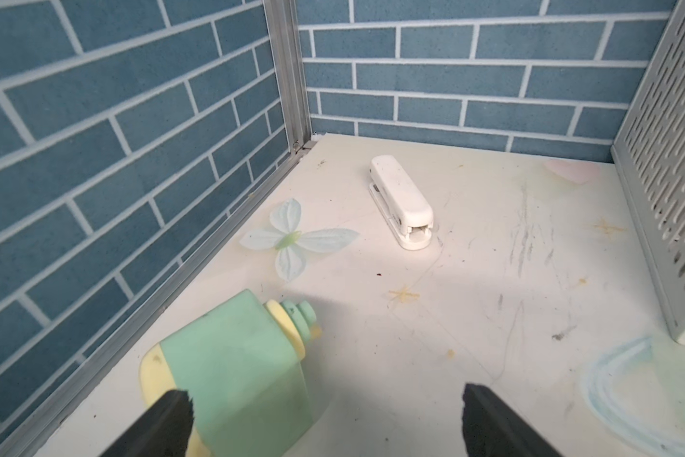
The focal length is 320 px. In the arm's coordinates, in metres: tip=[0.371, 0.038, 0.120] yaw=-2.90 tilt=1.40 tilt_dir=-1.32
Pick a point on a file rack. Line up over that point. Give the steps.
File rack: pixel (673, 149)
Going straight down, the gripper lands: below the image
Error right in the image ≈ 0.274 m
Error up in the image ≈ 0.183 m
Image right, in the arm's axes = (cos(yaw), sin(yaw)) = (cos(-2.90), sin(-2.90)) = (-0.971, -0.239)
Image up, in the arm's axes = (-sin(yaw), cos(yaw)) = (0.239, -0.971)
Move = error right × image right + error up × image up = 0.274 × (-0.971, -0.239) + 0.183 × (0.239, -0.971) = (-0.222, -0.243) m
New position = tip + move = (0.371, 0.038) + (-0.222, -0.243) = (0.149, -0.205) m
Length of the move = √((-0.222)² + (-0.243)²) = 0.329 m
Already lined up (within 0.02 m)? 0.329 ≥ 0.02, so no
